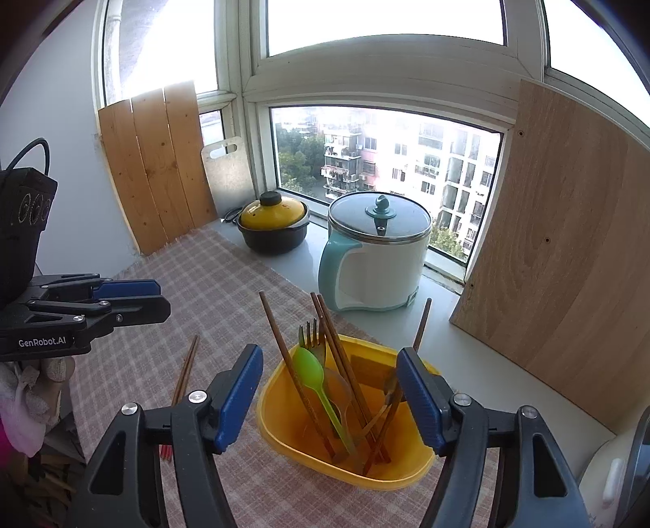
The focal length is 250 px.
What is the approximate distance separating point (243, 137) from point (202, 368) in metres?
0.663

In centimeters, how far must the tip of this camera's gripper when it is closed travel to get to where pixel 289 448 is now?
8.5

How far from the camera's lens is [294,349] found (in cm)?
21.4

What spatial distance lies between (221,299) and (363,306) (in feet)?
0.878

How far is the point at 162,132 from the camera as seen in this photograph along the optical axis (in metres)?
0.451

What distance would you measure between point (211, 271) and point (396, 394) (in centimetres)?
46.6

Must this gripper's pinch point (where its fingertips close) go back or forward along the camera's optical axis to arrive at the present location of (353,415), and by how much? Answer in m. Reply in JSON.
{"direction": "forward", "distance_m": 0.099}

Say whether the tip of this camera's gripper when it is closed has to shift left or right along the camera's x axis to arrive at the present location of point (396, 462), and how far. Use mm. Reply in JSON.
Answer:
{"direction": "right", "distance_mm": 79}

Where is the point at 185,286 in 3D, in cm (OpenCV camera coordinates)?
(-31.0, 0.8, 48.4)

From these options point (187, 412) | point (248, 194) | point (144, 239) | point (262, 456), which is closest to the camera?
point (187, 412)

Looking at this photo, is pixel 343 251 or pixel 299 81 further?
pixel 299 81

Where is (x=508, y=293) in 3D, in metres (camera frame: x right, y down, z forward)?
(0.273, 0.017, 0.305)

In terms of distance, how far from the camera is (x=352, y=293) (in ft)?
1.292

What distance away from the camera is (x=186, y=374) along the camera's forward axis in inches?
12.89

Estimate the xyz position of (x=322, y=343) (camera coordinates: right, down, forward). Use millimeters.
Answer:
(-4, 54, 219)

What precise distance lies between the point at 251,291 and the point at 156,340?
213mm

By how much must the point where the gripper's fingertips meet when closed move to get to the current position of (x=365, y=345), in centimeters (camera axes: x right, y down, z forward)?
(3.3, 2.0, 8.7)

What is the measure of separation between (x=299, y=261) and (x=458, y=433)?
496mm

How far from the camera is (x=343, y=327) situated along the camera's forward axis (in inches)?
15.83

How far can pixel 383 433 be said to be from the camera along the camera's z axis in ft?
0.690

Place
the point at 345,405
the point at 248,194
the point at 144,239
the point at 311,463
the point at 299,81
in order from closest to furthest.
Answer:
1. the point at 311,463
2. the point at 345,405
3. the point at 299,81
4. the point at 144,239
5. the point at 248,194

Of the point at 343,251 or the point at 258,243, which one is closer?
the point at 343,251

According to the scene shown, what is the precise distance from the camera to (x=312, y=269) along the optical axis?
51.7cm

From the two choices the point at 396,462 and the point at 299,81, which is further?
the point at 299,81

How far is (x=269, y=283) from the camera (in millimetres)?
484

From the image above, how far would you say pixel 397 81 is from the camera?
302 millimetres

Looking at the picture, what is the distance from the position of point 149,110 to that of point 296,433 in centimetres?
74.3
